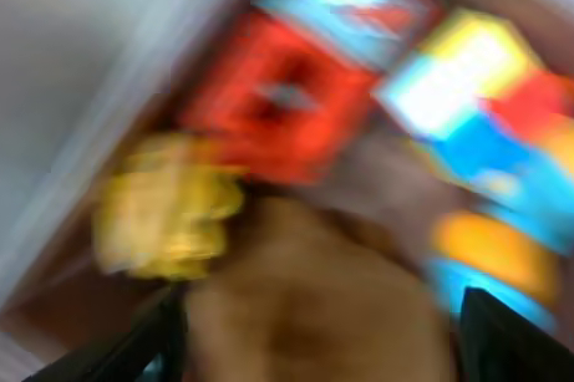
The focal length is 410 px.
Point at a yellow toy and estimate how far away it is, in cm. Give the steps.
Location: (168, 208)
Edges: (151, 278), (187, 134)
Apparent size = sqrt((187 - 151)^2 + (278 - 134)^2) = 148 px
Real size: about 5.4 cm
Depth = focal length * real size / apparent size = 410 * 5.4 / 148 = 15.0 cm
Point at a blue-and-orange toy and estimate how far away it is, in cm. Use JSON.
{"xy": [517, 227], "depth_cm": 16.7}
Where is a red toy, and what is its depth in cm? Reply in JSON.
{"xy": [287, 96], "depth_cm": 15.1}
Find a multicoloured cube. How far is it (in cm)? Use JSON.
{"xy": [467, 71], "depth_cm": 15.3}
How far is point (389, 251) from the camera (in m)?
0.211
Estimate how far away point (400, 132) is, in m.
0.208
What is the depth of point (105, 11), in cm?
20.2
